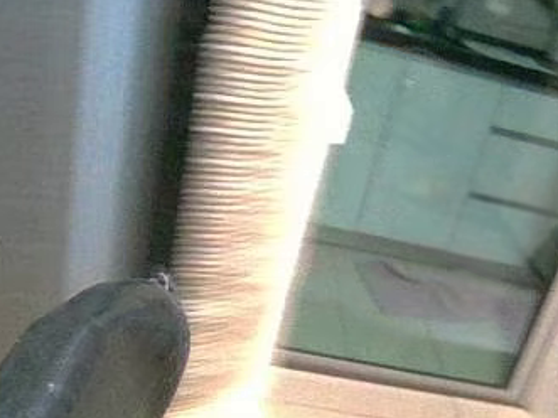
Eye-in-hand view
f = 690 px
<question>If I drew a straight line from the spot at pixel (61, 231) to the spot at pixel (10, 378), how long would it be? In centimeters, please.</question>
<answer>4.8 centimeters</answer>
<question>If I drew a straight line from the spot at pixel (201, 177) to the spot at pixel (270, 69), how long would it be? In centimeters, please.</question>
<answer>2.1 centimeters</answer>
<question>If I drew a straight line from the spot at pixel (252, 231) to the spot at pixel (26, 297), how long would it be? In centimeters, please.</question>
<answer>3.9 centimeters</answer>
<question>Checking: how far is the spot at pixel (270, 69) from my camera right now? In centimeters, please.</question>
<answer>11.3 centimeters</answer>
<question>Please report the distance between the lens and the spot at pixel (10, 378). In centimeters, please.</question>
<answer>6.9 centimeters</answer>
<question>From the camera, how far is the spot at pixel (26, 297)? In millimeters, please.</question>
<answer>118 millimeters</answer>
